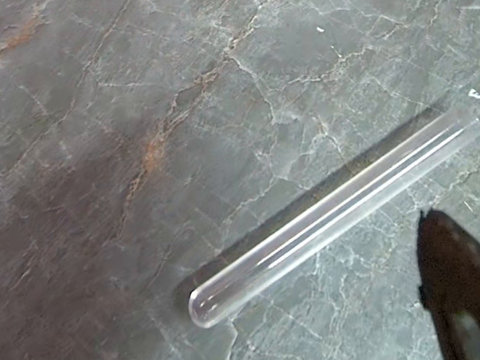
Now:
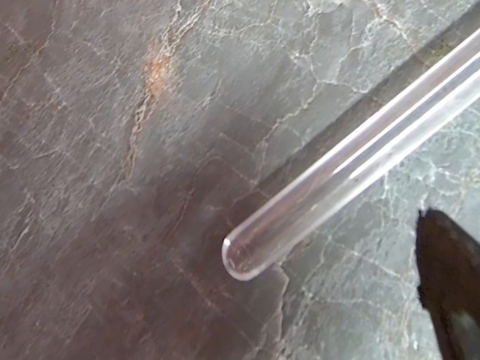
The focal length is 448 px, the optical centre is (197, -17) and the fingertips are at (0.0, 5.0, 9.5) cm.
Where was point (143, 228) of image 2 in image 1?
[126, 280]
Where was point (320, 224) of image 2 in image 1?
[265, 289]
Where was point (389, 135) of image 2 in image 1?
[322, 223]
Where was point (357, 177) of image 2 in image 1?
[297, 252]
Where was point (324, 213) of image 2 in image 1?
[270, 279]
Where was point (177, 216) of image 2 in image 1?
[154, 273]
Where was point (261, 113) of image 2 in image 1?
[229, 196]
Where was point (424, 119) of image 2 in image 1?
[347, 213]
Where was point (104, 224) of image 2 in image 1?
[94, 273]
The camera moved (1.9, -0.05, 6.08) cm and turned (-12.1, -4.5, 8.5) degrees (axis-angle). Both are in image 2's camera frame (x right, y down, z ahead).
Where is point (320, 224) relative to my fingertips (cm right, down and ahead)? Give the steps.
Match in image 1: (265, 289)
Lens distortion: small, but non-square pixels can throw off triangulation
Estimated depth ~ 14.7 cm
Right of the camera ~ 4.0 cm
Down from the camera ~ 7.4 cm
Offset = (right, down, depth) - fingertips = (4.0, 7.4, 14.7) - (0.0, 5.0, 9.5) = (4.0, 2.4, 5.2) cm
Between the fingers? no
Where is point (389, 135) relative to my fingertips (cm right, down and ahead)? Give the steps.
Match in image 1: (322, 223)
Lens distortion: small, but non-square pixels can throw off triangulation
Estimated depth ~ 14.7 cm
Right of the camera ~ 6.3 cm
Down from the camera ~ 4.7 cm
Offset = (right, down, depth) - fingertips = (6.3, 4.7, 14.7) - (0.0, 5.0, 9.5) = (6.3, -0.3, 5.2) cm
Between the fingers? no
